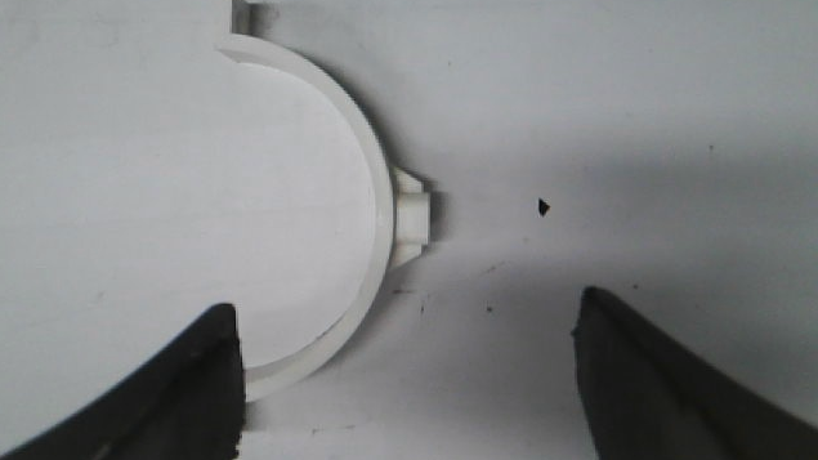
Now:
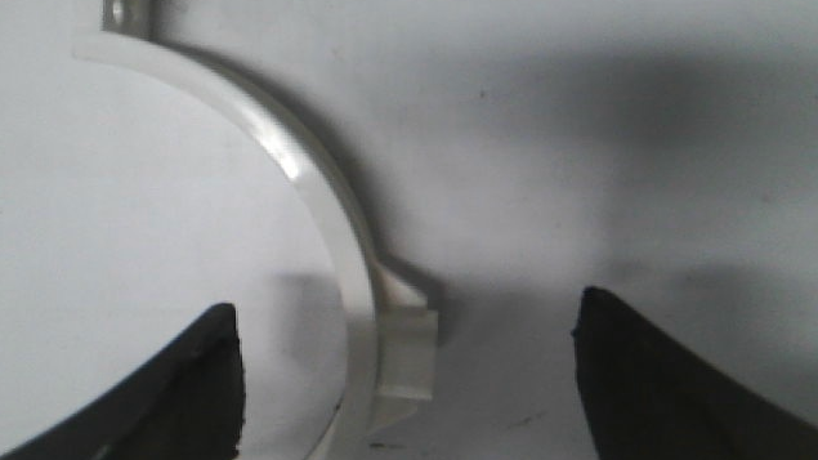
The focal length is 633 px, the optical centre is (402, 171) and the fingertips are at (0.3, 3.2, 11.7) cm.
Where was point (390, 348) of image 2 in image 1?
[402, 209]
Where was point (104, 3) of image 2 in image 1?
[231, 18]
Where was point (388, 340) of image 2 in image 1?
[400, 207]
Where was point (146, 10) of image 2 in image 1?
[248, 27]
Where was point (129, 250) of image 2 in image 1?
[236, 174]
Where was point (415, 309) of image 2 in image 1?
[415, 190]
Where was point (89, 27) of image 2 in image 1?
[223, 31]
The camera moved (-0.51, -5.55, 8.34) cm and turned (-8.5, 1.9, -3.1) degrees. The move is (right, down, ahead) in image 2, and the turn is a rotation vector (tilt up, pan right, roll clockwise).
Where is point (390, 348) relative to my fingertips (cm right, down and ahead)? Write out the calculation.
In image 1: (402, 209)
Lens distortion: small
Without the rotation = (402, 209) rotated by (8.5, -1.9, 3.1) degrees = (381, 114)
Shift in y = 114 - 348 = -234 px
Pixels from centre = 114 - 171 = -57 px
Depth = (focal length × move down - pixels from centre × move ahead) / shift = (633 × (-5.55) - (-57) × 8.34) / (-234) = (-3513.15 - (-475.38)) / (-234) = -3037.77 / (-234) = 13.0 cm
Right of the camera = (x - centre x) × depth / focal length = (390 - 402) × 13.0 / 633 = -0.2 cm
Down from the camera = (y - centre y) × depth / focal length = (348 - 171) × 13.0 / 633 = 3.6 cm
From the fingertips = (right, down, depth) - fingertips = (-0.2, 3.6, 13.0) - (0.3, 3.2, 11.7) = (-0.5, 0.4, 1.3) cm
Between the fingers? maybe
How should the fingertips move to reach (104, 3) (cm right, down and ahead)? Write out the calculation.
In image 1: (231, 18)
Lens distortion: small
Without the rotation = (231, 18) rotated by (8.5, -1.9, 3.1) degrees = (211, -98)
Shift in x = 211 - 104 = 107 px
Pixels from centre = 211 - 402 = -191 px
Depth = (focal length × move right - pixels from centre × move ahead) / shift = (633 × (-0.51) - (-191) × 8.34) / 107 = (-322.83 - (-1592.94)) / 107 = 1270.11 / 107 = 11.9 cm
Right of the camera = (x - centre x) × depth / focal length = (104 - 402) × 11.9 / 633 = -5.6 cm
Down from the camera = (y - centre y) × depth / focal length = (3 - 171) × 11.9 / 633 = -3.2 cm
From the fingertips = (right, down, depth) - fingertips = (-5.6, -3.2, 11.9) - (0.3, 3.2, 11.7) = (-5.9, -6.4, 0.2) cm
Between the fingers? no
